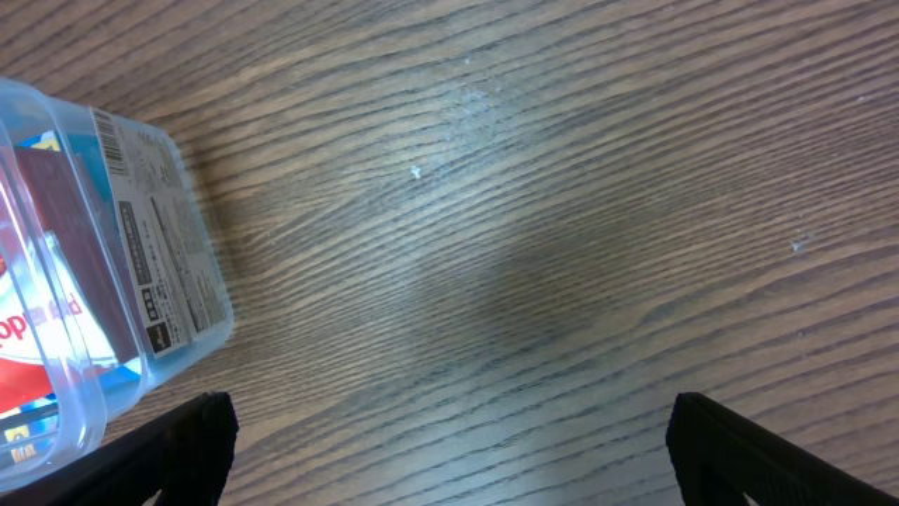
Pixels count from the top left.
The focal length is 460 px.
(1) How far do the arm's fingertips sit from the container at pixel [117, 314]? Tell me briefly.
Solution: My estimate: 128mm.
